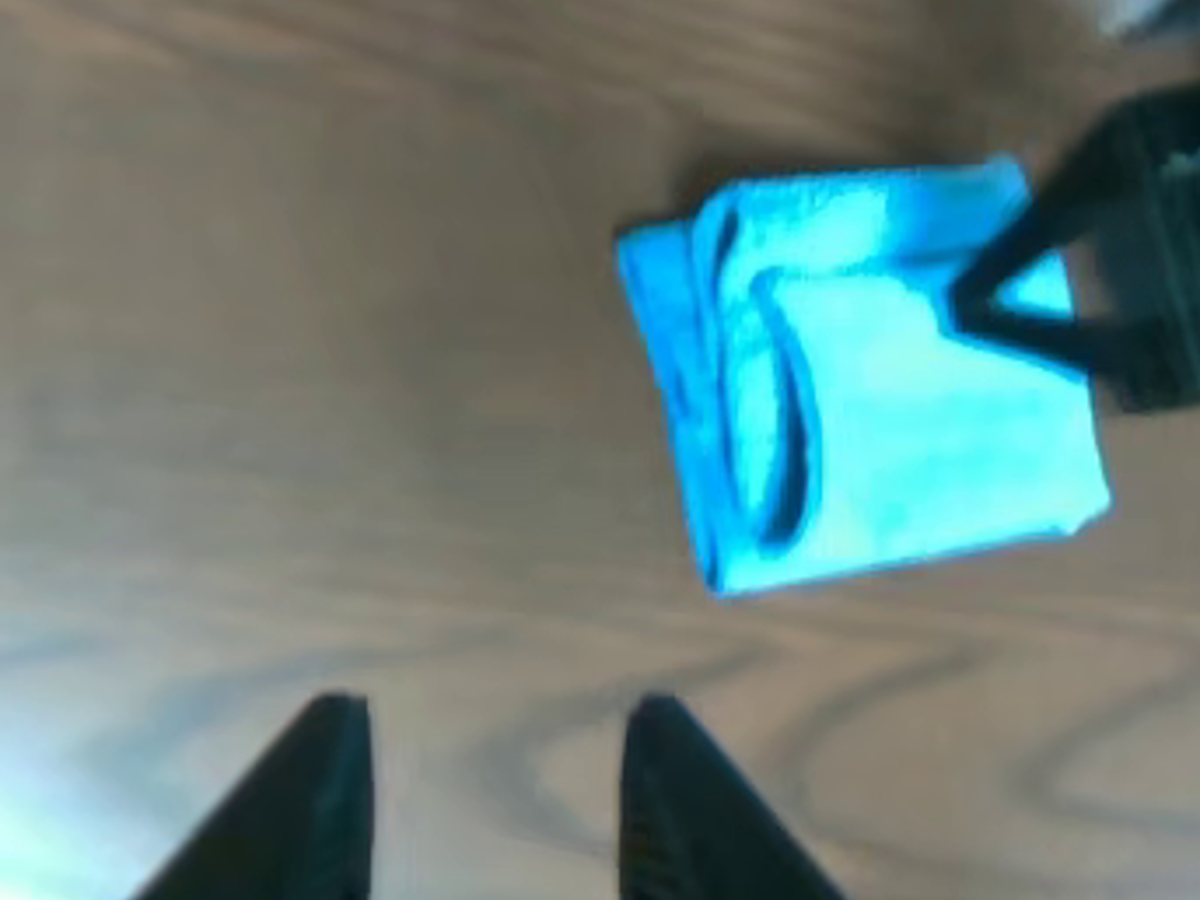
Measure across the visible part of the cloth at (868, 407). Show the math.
Actual size ~ 12.9 cm
Opposite edges: (824, 175), (898, 560)
Size in pixels = sqrt((898 - 824)**2 + (560 - 175)**2) = 392 px
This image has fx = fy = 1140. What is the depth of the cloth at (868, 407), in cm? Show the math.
Distance from the camera = focal length * actual size / size in pixels = 1140 * 12.9 / 392 = 37.5 cm
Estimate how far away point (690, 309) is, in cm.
38.1
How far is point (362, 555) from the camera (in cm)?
35.5
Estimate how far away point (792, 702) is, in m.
0.379
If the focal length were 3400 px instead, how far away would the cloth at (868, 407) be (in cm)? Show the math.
Distance from the camera = focal length * actual size / size in pixels = 3400 * 12.9 / 392 = 111.9 cm
